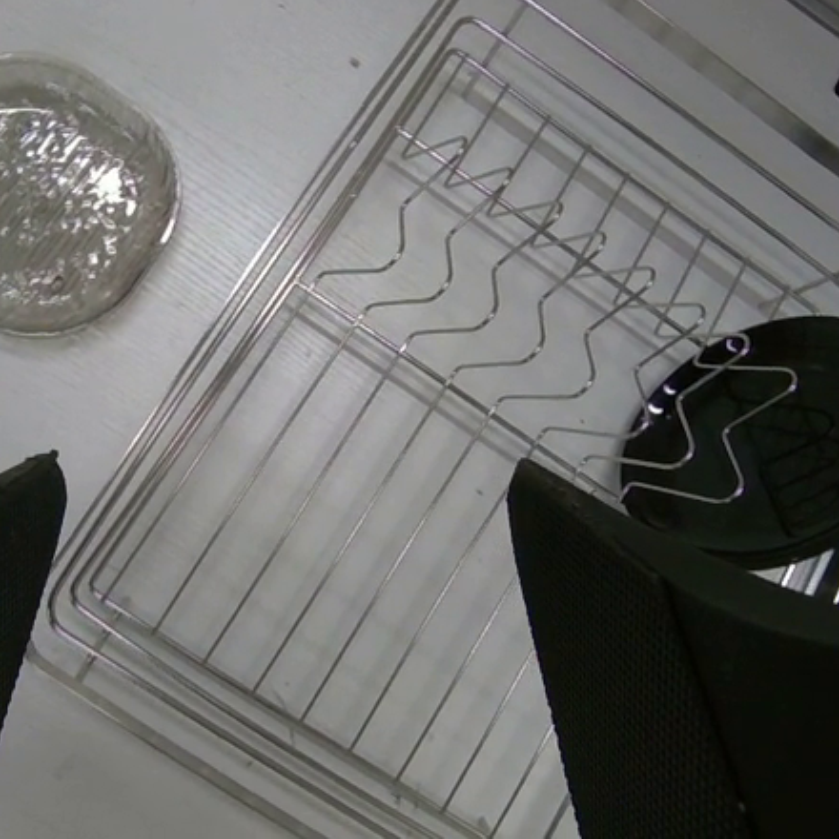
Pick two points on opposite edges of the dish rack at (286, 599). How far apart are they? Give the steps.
True size ~ 46.0 cm
Edges: (239, 798), (739, 74)
Size in pixels = sqrt((739 - 239)**2 + (798 - 74)**2) = 880 px
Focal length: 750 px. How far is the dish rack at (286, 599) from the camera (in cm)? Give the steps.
Depth = focal length * true size / size in pixels = 750 * 46.0 / 880 = 39.2 cm
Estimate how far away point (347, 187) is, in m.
0.44
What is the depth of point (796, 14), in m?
0.50
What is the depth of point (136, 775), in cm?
39.2
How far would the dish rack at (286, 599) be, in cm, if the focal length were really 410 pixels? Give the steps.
Depth = focal length * true size / size in pixels = 410 * 46.0 / 880 = 21.4 cm
